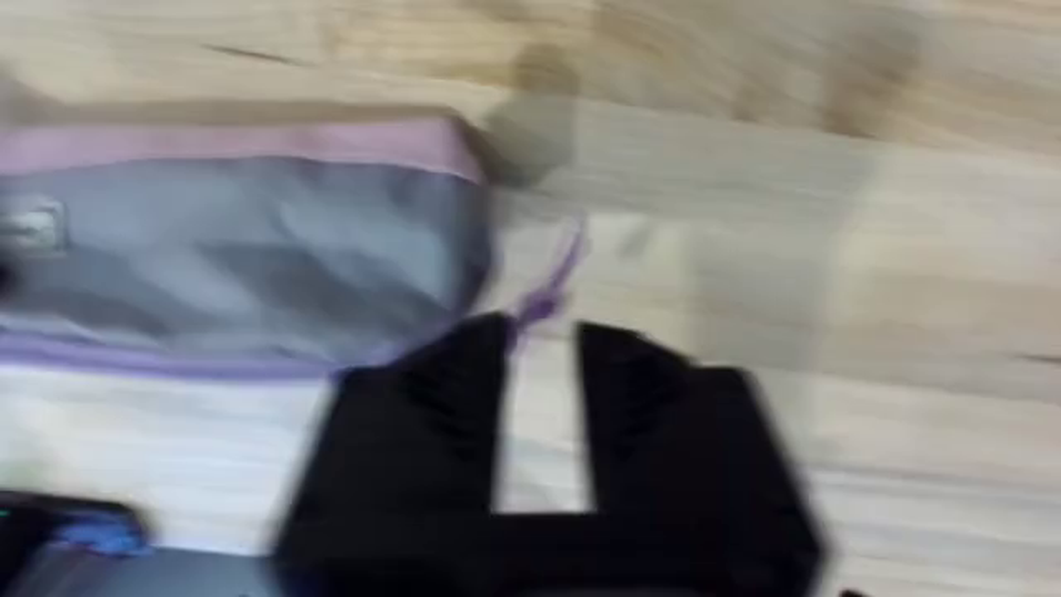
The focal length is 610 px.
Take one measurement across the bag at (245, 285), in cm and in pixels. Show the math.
Physical size ≈ 9.5 cm
Edge pixels: (242, 127), (248, 378)
Size in the image = √((248 - 242)² + (378 - 127)²) = 251 px
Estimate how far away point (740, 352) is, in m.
0.32
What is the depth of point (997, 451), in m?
0.36
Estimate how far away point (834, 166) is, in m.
0.24
